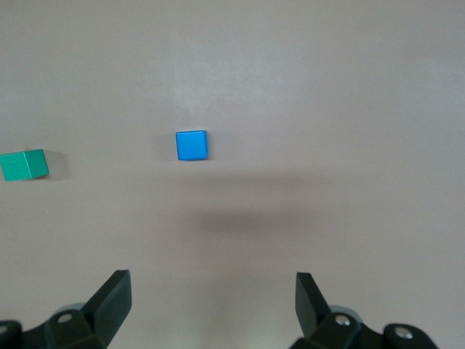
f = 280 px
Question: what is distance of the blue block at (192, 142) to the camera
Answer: 49.2 cm

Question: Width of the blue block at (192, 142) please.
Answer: 5.2 cm

